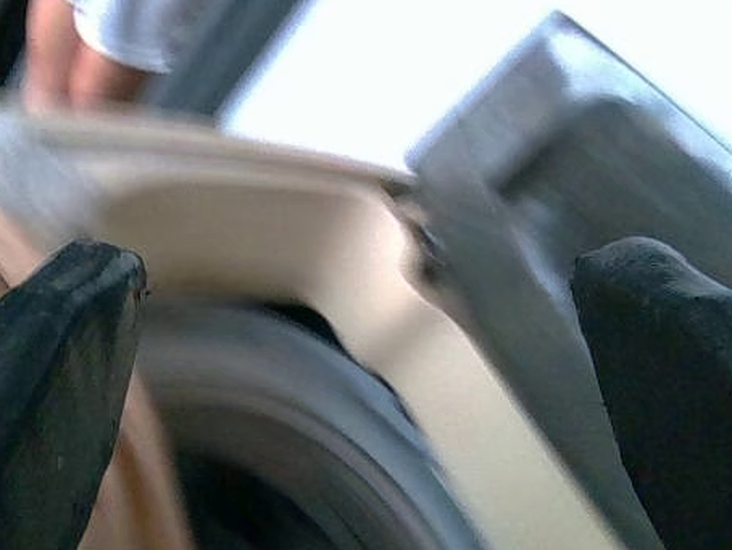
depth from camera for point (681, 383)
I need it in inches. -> 3 inches
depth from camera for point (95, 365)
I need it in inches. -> 3 inches
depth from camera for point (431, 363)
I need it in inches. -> 17 inches
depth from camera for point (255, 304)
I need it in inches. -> 17 inches
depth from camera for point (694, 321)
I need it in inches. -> 3 inches
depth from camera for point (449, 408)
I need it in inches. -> 17 inches
